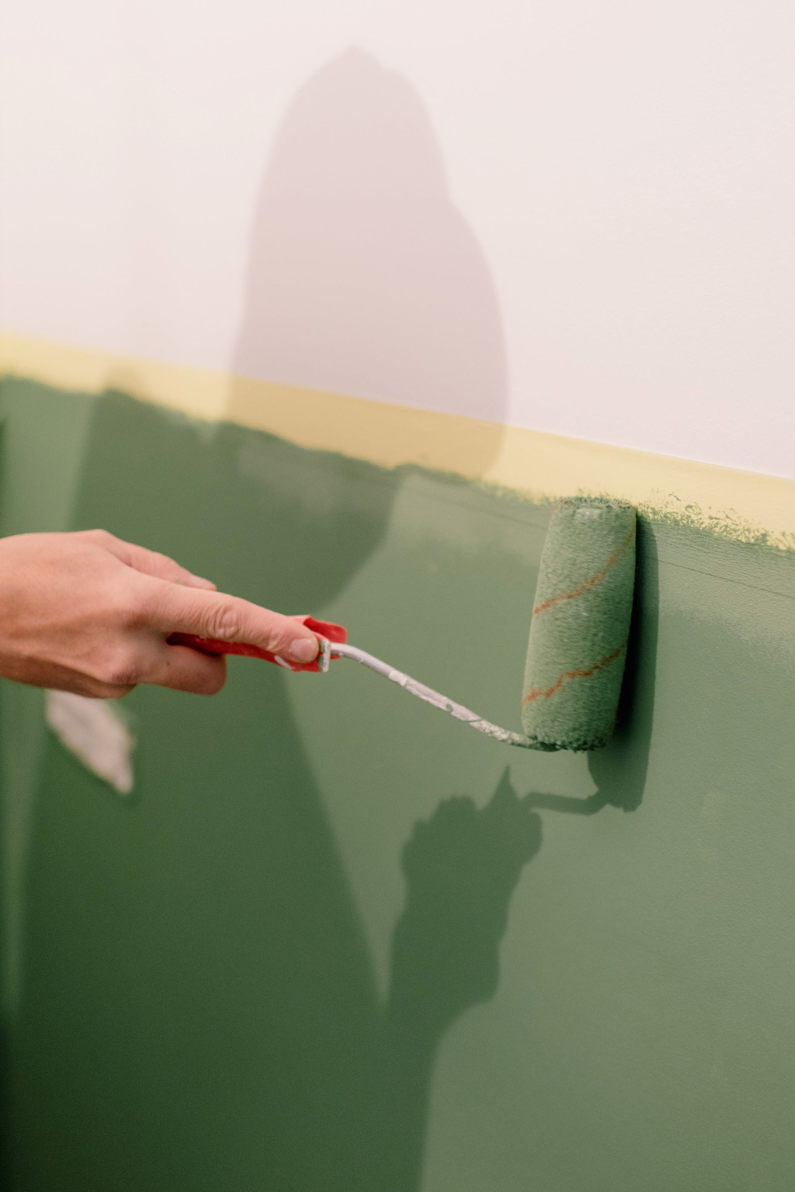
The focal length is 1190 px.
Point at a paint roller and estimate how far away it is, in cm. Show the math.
Position in the image: (555, 633)
Edge pixels: (169, 640), (629, 608)
Apparent size = √((629 - 169)² + (640 - 608)²) = 461 px
Actual size ≈ 21.9 cm
Depth = focal length × actual size / apparent size = 1190 × 21.9 / 461 = 56.5 cm
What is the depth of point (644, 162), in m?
0.554
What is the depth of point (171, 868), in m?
0.874
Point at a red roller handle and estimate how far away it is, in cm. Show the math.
Position in the image: (256, 650)
Edge pixels: (170, 645), (346, 640)
Apparent size = √((346 - 170)² + (645 - 640)²) = 176 px
Actual size ≈ 9.3 cm
Depth = focal length × actual size / apparent size = 1190 × 9.3 / 176 = 62.9 cm
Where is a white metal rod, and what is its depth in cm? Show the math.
Position in the image: (432, 696)
Edge pixels: (330, 644), (542, 749)
Apparent size = √((542 - 330)² + (749 - 644)²) = 237 px
Actual size ≈ 11.9 cm
Depth = focal length × actual size / apparent size = 1190 × 11.9 / 237 = 59.8 cm
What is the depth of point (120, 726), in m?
0.915
